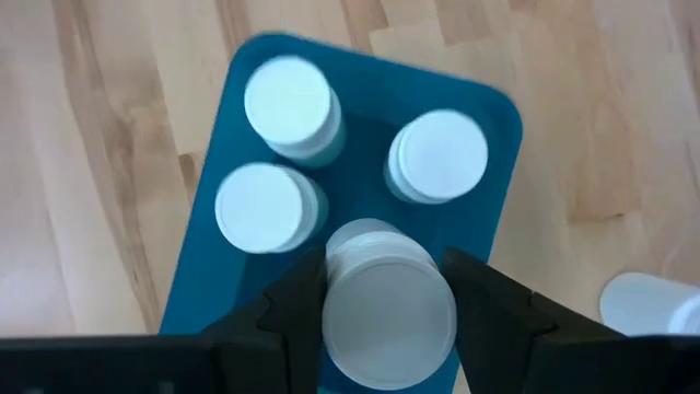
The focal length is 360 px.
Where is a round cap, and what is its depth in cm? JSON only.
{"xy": [258, 206], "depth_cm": 14.0}
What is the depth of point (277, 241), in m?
0.139
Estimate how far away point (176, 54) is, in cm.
22.7
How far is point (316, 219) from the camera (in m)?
0.167
